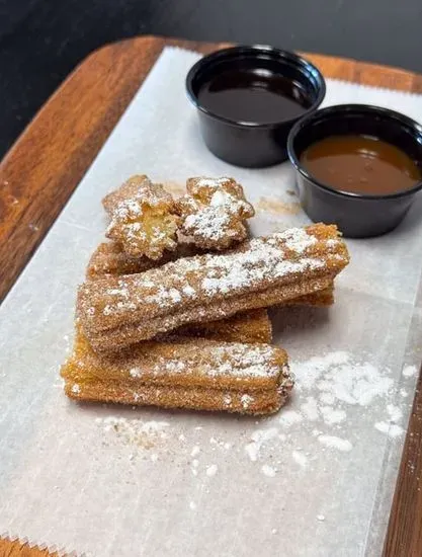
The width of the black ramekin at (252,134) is 0.059 metres.
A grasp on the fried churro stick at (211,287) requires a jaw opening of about 0.024 metres.
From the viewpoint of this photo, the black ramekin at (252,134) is 0.532 metres away.
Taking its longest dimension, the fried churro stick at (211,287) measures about 0.106 metres.
